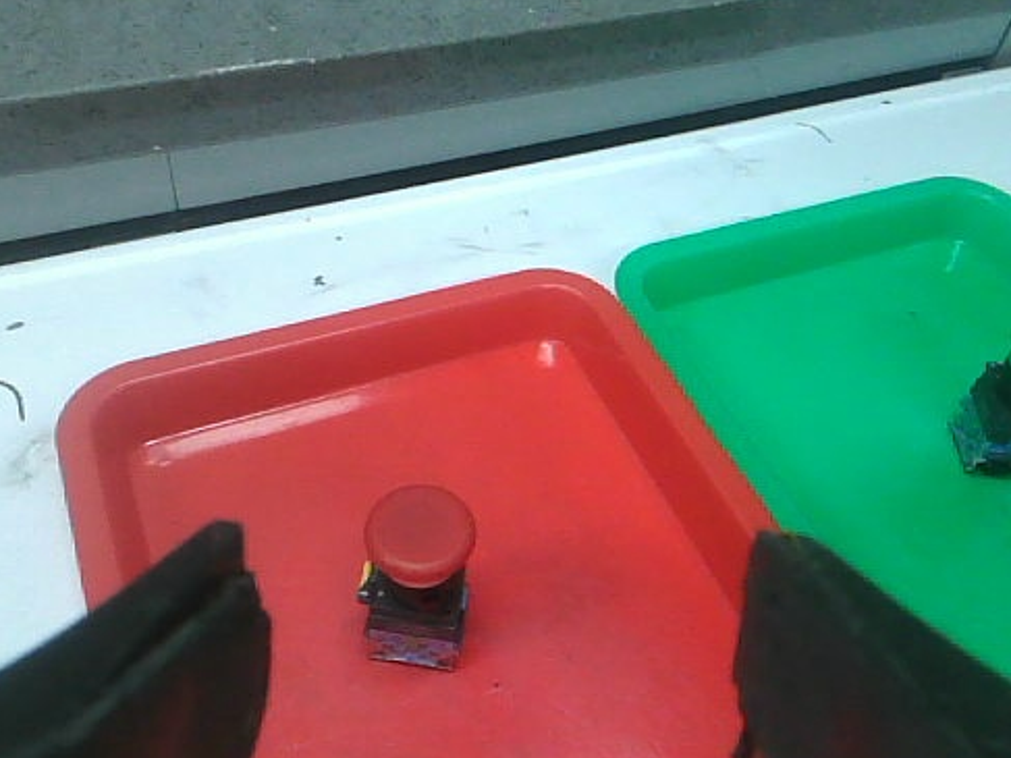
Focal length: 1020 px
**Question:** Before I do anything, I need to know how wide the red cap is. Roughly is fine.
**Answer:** Looks like 37 mm.

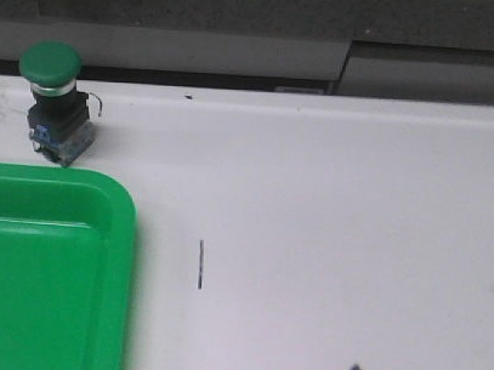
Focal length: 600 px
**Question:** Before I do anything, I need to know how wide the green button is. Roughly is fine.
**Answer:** Looks like 37 mm.

